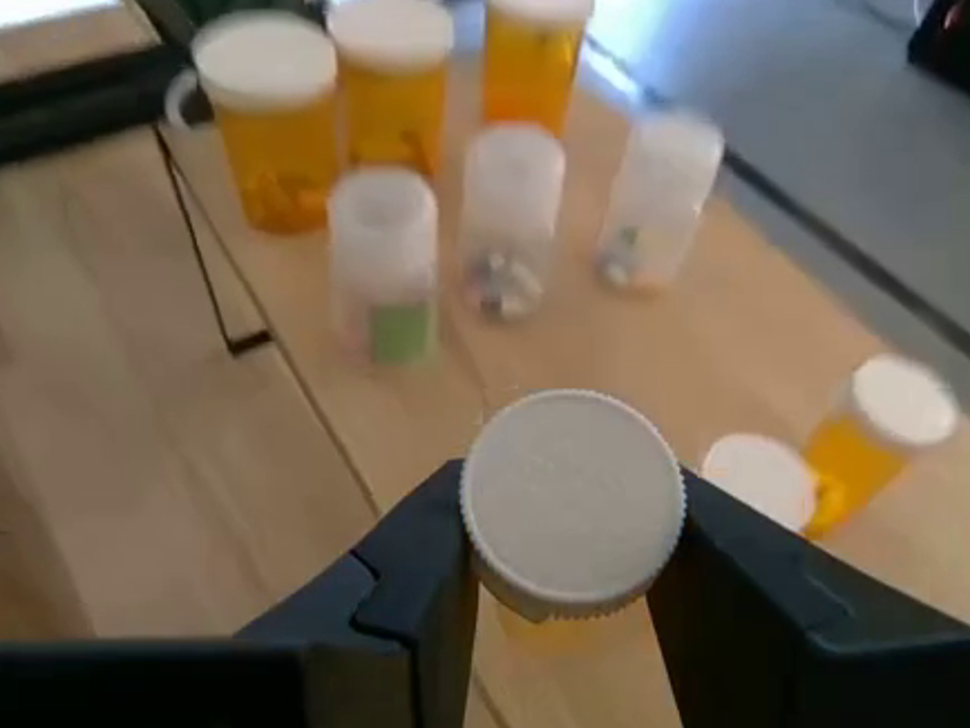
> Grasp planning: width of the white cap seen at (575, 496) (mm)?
~26 mm.
